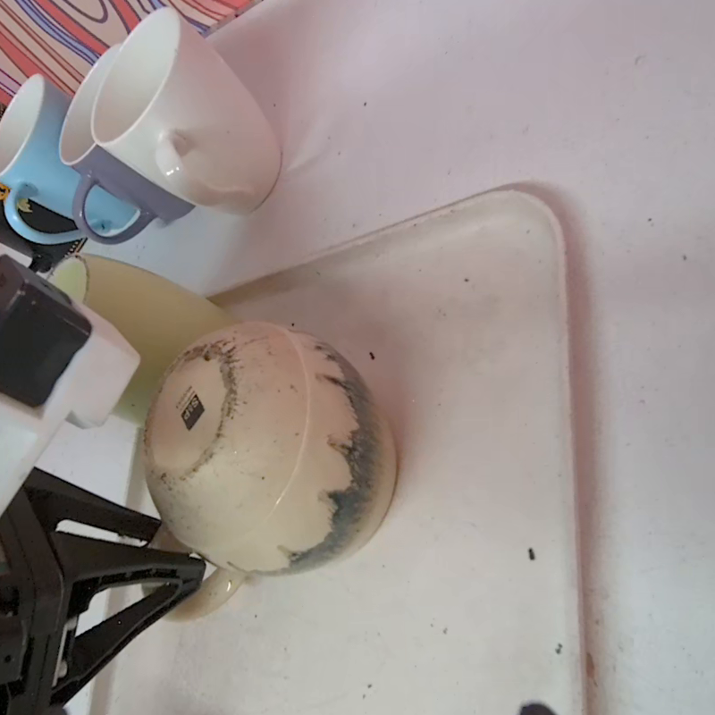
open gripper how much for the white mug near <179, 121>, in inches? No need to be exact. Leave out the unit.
3
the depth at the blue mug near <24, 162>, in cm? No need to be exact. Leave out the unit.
44
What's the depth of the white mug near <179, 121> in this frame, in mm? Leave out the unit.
328
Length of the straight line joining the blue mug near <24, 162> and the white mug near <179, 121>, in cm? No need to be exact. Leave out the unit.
18
